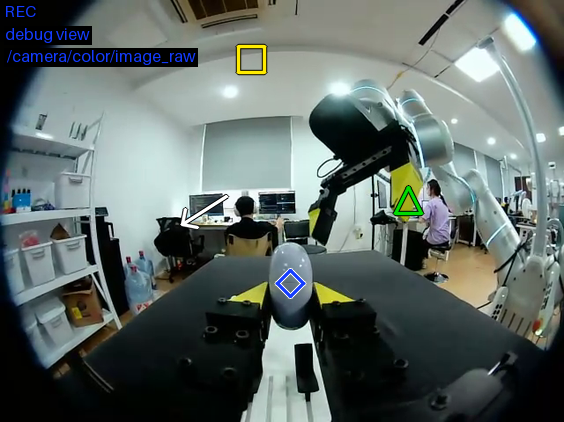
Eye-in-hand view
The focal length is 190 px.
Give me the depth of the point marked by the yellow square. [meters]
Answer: 1.38 meters.
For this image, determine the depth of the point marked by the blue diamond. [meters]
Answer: 0.09 meters.
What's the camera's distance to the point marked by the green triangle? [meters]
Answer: 0.11 meters.
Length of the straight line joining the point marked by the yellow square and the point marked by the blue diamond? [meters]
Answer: 2.10 meters.
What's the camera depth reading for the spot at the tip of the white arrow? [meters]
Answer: 1.88 meters.
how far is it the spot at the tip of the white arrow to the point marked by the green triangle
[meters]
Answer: 2.21 meters.
